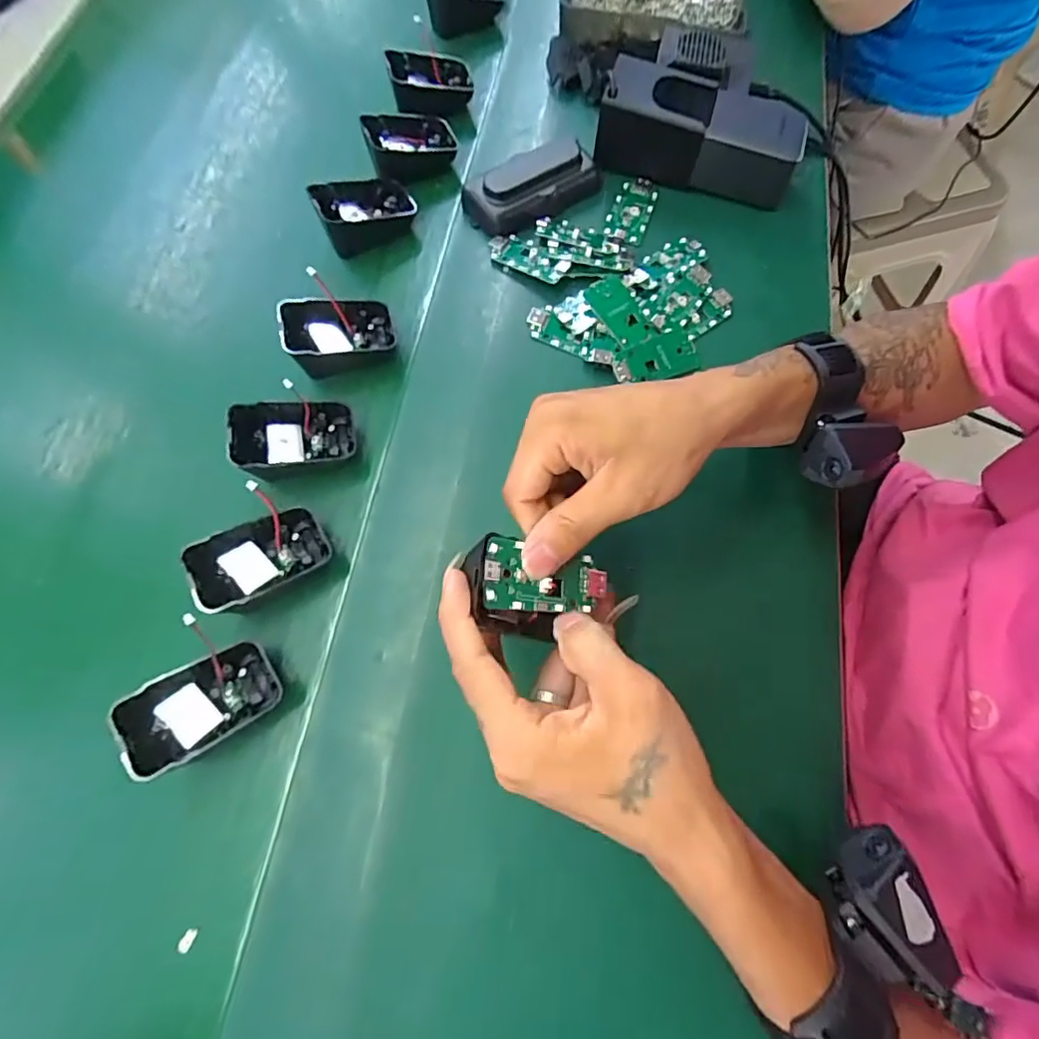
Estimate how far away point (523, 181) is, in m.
0.426
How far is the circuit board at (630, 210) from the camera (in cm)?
45.2
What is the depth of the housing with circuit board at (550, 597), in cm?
27.5
